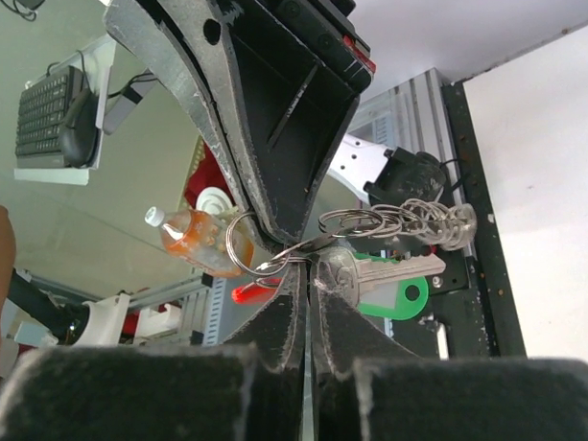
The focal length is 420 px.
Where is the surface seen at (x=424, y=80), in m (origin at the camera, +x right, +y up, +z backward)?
(0.229, 0.246, -0.713)

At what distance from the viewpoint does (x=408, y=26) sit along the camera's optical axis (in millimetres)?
651

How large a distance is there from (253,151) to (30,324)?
971 millimetres

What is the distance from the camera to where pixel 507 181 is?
53.2cm

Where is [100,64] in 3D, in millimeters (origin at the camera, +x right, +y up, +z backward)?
(-255, 205, -553)

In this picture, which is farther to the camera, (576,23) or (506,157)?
(576,23)

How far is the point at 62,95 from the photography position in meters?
0.60

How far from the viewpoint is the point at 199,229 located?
69.2cm

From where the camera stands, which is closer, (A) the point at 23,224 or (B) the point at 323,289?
(B) the point at 323,289

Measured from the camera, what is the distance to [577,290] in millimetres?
425

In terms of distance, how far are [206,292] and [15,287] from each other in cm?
38.5

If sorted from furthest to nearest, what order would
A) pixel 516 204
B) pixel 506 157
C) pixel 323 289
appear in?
pixel 506 157
pixel 516 204
pixel 323 289

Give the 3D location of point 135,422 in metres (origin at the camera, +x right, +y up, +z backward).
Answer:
(-0.011, -0.015, -0.030)

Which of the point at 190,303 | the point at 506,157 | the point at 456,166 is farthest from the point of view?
the point at 190,303

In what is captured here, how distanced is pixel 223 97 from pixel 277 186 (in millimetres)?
37

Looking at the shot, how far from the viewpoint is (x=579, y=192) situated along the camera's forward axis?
0.47 m

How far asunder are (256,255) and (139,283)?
1312 mm

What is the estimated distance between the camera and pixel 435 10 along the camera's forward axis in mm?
625

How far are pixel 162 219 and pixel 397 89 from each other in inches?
18.49

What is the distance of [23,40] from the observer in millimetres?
993

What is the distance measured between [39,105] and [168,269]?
119.0 cm

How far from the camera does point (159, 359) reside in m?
0.03
